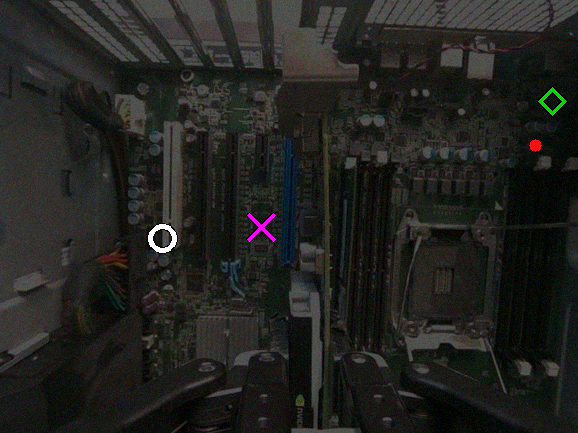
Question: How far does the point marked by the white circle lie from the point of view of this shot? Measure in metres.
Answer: 0.253

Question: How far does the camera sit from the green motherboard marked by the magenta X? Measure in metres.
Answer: 0.257

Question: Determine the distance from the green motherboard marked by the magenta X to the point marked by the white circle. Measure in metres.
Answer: 0.071

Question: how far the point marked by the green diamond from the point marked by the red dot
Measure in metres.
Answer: 0.033

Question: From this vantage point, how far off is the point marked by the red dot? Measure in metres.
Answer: 0.256

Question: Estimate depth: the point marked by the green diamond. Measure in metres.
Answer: 0.254

